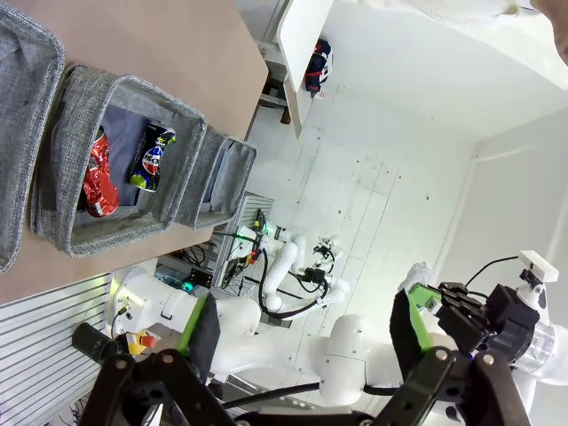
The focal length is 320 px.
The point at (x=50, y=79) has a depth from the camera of 0.7 ft.
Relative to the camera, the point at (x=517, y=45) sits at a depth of 4.5 ft.
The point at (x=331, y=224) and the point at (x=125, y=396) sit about 12.0 ft from each other.
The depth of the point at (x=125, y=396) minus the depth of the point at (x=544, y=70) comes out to -4.4 ft.
